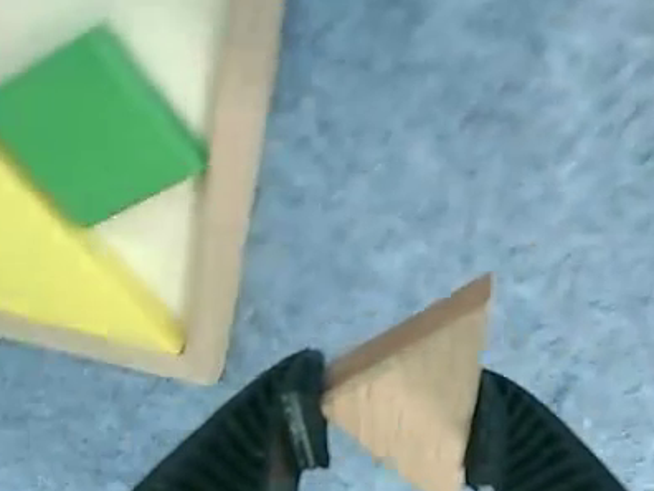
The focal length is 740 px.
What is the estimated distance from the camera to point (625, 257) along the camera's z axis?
0.566 ft

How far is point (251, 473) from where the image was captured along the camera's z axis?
0.10 meters

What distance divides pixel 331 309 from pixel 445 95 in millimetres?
66

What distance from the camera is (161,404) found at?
0.22 meters

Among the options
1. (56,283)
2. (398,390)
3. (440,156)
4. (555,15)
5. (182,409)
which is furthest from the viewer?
(182,409)

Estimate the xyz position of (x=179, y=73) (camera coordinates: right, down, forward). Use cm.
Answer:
(-3.1, -3.6, 16.3)

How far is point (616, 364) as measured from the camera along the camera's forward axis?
0.625 feet

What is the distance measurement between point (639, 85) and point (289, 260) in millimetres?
92

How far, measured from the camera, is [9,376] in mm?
223

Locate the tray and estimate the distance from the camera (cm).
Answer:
(251, 96), 15.7 cm

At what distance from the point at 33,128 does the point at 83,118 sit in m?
0.01

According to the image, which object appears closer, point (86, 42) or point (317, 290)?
point (86, 42)

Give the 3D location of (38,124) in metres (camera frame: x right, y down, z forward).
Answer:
(-0.060, -0.026, 0.167)

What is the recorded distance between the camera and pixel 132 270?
0.19 metres

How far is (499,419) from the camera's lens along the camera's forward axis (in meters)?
0.11

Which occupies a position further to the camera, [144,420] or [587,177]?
[144,420]

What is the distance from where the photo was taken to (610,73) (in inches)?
5.90

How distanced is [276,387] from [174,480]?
23mm
